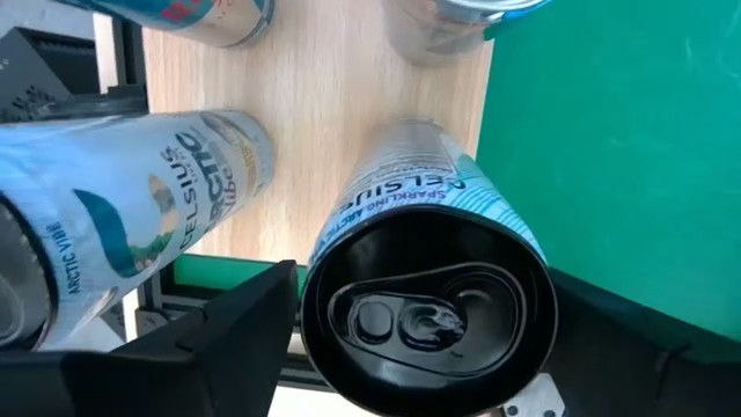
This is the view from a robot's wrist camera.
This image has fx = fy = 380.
### Is the blue-topped can at pixel (225, 23) left or right of the robot hand?
A) right
B) left
B

### how far ahead along the gripper direction is the blue-topped can at pixel (225, 23)
A) 8.8cm
B) 1.9cm
C) 4.1cm
D) 0.9cm
A

### wrist camera: gripper needs up or down to point at the blue-topped can at pixel (225, 23)?
A) down
B) up
B

